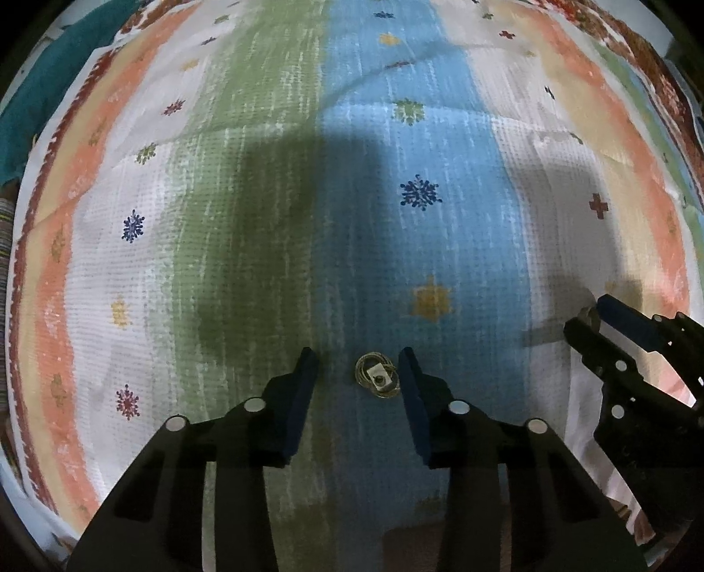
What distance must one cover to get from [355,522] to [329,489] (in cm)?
2.9

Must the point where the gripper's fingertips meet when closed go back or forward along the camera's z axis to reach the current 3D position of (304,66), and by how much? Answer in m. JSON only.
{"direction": "forward", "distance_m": 0.021}

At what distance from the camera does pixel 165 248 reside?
12.9 cm

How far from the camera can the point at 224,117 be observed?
144mm

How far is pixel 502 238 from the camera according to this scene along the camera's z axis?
0.131 m

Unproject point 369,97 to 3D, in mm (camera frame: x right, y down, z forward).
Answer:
(9, -126, 144)

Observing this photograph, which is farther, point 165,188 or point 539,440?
point 165,188

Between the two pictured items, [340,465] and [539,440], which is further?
[340,465]

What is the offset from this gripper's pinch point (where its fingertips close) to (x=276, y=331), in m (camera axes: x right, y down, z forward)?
(-0.038, -0.015, -0.006)

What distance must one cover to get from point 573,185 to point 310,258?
0.184m

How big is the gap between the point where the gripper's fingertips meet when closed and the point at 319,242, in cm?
6.1

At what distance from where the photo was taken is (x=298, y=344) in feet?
0.406

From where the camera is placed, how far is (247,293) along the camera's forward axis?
12.7cm

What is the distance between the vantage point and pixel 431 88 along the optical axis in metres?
0.145

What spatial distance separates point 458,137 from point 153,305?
0.209 metres

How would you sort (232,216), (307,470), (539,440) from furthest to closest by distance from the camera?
(232,216) > (307,470) > (539,440)

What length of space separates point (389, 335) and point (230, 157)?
0.139 metres

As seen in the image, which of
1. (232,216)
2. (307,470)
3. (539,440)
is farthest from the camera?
(232,216)

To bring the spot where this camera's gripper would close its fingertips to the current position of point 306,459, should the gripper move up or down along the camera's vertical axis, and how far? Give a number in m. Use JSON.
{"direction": "down", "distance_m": 0.048}

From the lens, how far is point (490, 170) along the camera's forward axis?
0.449ft

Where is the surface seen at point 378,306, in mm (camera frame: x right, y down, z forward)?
(10, 8, 128)

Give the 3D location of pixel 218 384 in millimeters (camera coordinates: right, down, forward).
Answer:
(-69, 48, 118)

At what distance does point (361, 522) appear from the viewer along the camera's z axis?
10.8cm

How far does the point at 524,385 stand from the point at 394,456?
8.0 centimetres

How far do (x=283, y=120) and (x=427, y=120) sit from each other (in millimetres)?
91

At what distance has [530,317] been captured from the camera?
0.126 metres

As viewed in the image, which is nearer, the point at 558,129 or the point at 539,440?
the point at 539,440
